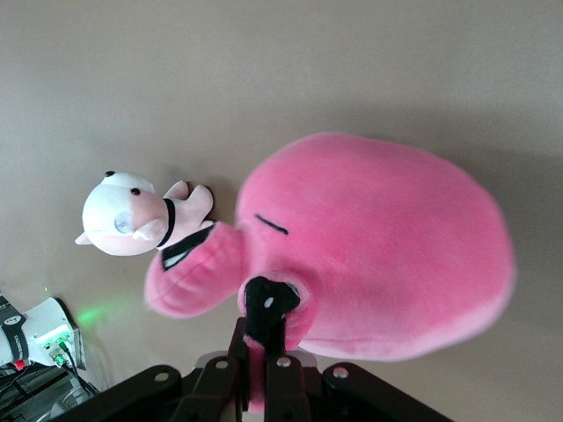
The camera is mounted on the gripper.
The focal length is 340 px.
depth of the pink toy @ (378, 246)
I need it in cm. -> 19.2
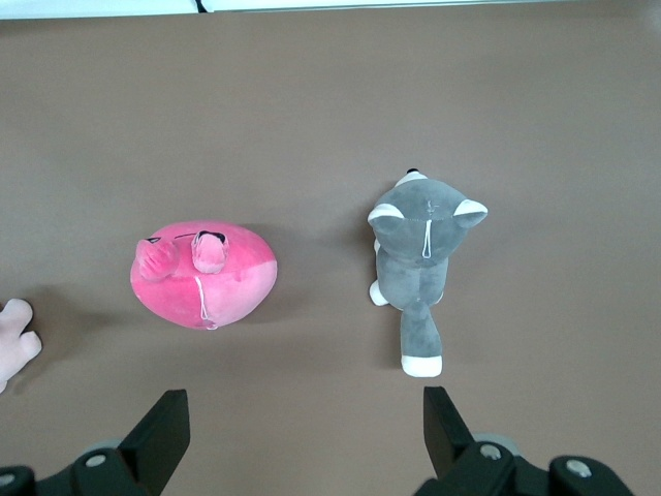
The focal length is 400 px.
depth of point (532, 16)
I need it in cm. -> 61.8
